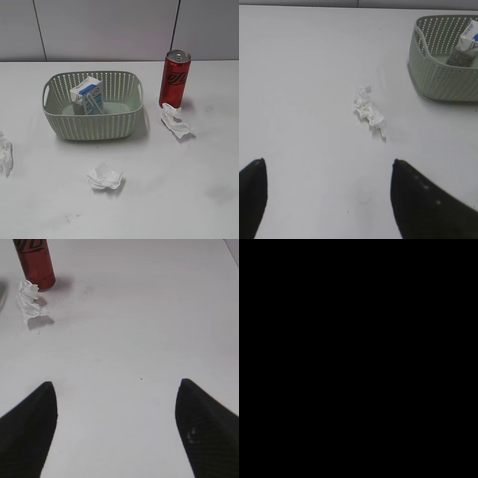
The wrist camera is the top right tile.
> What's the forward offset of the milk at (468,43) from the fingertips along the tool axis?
0.312 m from the fingertips.
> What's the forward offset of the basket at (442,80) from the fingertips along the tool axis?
0.294 m from the fingertips.
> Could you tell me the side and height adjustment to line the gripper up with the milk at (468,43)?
0.228 m to the right and 0.038 m up.
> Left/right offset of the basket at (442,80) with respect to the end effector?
0.189 m to the right, approximately.
